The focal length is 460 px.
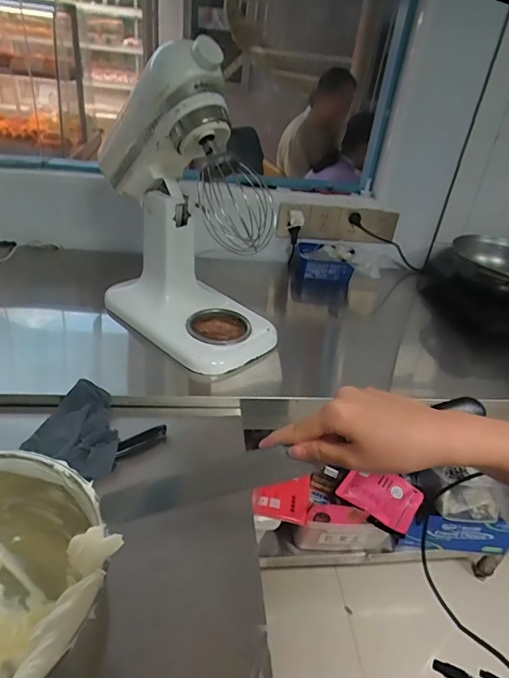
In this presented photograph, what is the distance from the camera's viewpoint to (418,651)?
50.95 inches

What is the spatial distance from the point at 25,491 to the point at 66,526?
5.3 centimetres

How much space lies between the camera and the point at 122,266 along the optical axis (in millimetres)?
1324

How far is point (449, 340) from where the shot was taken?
3.777 ft

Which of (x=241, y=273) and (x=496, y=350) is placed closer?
(x=496, y=350)

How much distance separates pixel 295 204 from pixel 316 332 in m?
0.375

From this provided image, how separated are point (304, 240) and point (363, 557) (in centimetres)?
92.5

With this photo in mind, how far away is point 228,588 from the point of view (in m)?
0.545

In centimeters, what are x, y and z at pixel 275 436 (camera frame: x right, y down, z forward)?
(1.8, 8.1, 38.0)

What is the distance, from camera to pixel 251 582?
0.557 m

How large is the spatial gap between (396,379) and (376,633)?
0.734 metres

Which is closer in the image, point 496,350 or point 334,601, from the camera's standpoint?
point 496,350

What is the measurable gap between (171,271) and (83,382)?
306 millimetres

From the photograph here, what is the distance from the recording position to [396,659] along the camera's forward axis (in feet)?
4.168

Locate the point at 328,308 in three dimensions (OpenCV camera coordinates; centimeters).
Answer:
(21.6, -8.9, 132.8)

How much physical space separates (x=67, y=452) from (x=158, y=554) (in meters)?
0.212

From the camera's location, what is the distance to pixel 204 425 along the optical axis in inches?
31.24

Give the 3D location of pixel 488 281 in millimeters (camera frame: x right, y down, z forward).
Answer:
(559, -138, 1086)

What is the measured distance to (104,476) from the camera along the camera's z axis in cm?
67.5

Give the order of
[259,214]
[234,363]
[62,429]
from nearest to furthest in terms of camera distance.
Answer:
[62,429] → [259,214] → [234,363]

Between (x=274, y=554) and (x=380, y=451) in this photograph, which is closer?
(x=380, y=451)

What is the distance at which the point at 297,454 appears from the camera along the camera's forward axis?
36.9 centimetres

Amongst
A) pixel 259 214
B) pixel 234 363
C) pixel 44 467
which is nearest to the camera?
pixel 44 467
